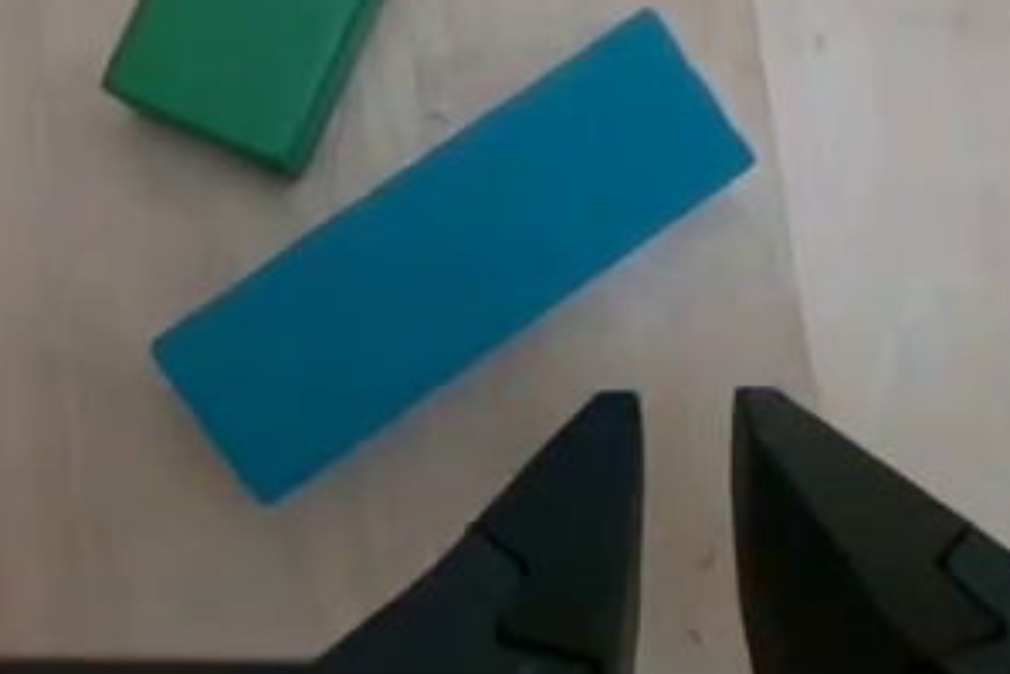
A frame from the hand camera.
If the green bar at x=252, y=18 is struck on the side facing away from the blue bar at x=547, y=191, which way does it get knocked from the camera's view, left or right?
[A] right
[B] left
A
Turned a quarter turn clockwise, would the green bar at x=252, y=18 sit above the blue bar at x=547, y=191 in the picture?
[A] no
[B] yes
B
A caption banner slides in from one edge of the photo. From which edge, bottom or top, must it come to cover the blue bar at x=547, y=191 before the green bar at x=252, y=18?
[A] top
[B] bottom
B
